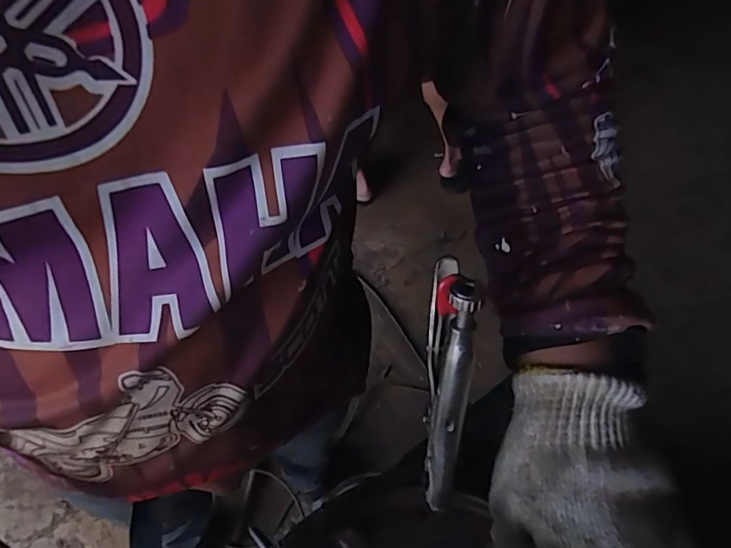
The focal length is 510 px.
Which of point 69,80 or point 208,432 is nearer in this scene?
point 69,80

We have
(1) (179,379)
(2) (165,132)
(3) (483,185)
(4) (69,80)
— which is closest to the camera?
(4) (69,80)

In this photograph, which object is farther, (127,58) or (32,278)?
(32,278)

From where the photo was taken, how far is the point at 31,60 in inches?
5.97

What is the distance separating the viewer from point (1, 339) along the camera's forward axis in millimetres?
220

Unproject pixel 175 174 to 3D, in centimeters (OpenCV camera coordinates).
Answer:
(-7.6, -4.0, 19.7)

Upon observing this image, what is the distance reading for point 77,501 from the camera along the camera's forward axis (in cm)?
57.3

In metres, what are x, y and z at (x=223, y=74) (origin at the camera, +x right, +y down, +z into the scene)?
(-0.051, -0.071, 0.179)

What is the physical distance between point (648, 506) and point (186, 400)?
244 millimetres

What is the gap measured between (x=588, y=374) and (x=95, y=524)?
0.574 meters

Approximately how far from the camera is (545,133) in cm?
30.4

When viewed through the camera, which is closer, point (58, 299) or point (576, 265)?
point (58, 299)

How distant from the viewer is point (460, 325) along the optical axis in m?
0.228

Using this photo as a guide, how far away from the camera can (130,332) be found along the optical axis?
8.92 inches

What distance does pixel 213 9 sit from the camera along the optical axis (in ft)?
0.538

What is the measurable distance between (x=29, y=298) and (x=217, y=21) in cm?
14.4

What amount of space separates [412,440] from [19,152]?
1140 millimetres

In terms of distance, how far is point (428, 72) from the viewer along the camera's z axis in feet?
1.045

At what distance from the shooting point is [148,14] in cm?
15.8

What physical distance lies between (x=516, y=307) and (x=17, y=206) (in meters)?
0.257

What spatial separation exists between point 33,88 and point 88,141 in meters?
0.024

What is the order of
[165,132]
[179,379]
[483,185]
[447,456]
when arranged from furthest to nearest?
[483,185] → [447,456] → [179,379] → [165,132]

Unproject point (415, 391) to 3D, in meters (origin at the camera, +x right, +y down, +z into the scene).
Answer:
(0.121, 0.293, 1.277)
